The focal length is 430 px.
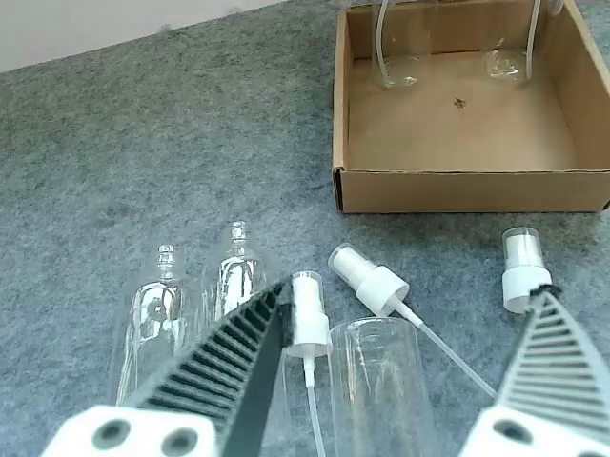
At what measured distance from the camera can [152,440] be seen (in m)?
0.072

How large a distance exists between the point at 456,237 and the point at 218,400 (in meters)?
0.190

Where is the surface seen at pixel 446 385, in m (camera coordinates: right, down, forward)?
(0.067, 0.074, 0.204)

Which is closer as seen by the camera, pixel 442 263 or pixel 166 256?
pixel 442 263

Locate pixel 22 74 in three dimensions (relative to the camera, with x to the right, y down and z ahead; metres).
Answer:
(-0.253, -0.138, 0.385)

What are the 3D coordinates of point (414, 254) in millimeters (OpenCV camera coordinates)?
(61, 15, 242)

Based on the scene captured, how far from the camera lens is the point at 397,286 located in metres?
0.217

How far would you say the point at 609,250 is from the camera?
0.229m

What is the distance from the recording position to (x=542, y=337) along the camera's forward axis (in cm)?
9.7

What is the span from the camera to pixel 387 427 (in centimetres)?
19.8

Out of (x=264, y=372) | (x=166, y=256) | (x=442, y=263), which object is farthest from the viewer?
(x=166, y=256)

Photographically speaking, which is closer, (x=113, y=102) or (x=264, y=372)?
(x=264, y=372)

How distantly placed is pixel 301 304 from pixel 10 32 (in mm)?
363

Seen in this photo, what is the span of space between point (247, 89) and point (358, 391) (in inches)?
9.43

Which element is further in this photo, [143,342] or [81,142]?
[81,142]

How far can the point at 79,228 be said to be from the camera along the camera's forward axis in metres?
0.283

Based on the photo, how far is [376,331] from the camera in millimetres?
221

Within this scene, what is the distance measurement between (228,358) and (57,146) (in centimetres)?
30.0

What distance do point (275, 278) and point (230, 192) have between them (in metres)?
0.073

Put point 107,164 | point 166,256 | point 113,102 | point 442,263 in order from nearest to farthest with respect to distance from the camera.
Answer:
1. point 442,263
2. point 166,256
3. point 107,164
4. point 113,102

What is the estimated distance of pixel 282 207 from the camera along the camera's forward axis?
271 mm

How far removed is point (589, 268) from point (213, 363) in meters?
0.213

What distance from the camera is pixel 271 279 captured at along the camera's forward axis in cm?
24.6
